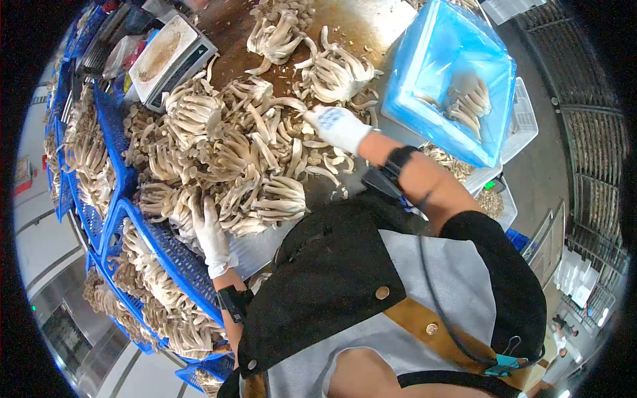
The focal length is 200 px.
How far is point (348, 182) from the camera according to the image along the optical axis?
530 millimetres

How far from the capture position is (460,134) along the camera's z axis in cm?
34.7

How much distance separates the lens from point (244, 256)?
57.6cm

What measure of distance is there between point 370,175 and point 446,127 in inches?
7.90

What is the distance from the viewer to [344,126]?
1.154 feet

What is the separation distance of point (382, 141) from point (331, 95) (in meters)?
0.167

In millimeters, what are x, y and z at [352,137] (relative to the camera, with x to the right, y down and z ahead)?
(49, -120, 348)

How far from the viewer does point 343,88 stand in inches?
15.22

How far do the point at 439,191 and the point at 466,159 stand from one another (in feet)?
0.830

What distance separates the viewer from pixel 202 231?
339mm

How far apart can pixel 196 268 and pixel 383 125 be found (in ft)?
2.428

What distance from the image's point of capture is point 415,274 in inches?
7.46

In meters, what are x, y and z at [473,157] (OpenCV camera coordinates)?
(0.359, -0.116, 0.387)

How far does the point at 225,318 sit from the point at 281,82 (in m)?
0.570

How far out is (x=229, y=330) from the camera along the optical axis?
0.334 meters

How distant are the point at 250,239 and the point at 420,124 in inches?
20.90

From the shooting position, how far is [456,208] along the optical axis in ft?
0.829

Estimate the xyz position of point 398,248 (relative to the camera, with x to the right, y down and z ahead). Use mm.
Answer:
(82, 48, 216)
